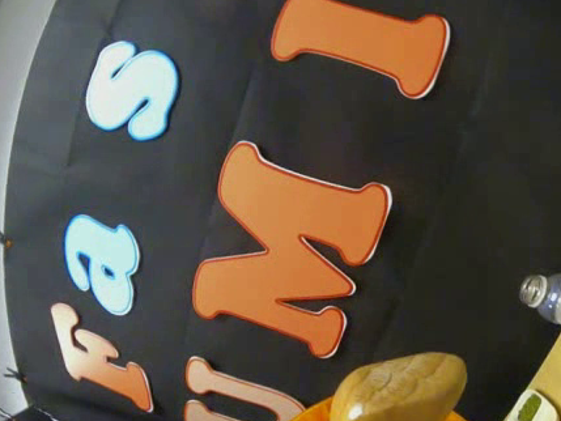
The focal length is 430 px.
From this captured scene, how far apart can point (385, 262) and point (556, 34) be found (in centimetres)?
52.3

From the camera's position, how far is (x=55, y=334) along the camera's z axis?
91.4cm

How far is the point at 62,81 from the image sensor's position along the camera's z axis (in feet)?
2.63

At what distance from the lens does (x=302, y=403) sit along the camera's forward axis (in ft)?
2.48

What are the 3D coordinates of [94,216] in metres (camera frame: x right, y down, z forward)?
(-0.391, 0.015, 0.815)

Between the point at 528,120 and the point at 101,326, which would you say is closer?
the point at 528,120

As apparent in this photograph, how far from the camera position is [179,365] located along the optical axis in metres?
0.81

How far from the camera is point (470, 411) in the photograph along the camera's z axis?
2.160 feet

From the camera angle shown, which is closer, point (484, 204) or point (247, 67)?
point (484, 204)

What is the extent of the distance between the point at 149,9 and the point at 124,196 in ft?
1.37

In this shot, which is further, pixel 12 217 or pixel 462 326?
pixel 12 217

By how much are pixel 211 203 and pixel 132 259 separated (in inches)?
9.03

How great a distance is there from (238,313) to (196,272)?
112 millimetres

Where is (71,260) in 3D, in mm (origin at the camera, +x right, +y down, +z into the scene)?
(-478, 127, 857)

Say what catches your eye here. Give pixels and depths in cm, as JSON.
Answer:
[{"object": "wooden spoon", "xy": [396, 411], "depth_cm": 8.4}]

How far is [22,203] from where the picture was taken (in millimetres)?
889

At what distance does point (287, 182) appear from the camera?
2.206ft

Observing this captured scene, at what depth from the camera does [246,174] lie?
68.9 centimetres
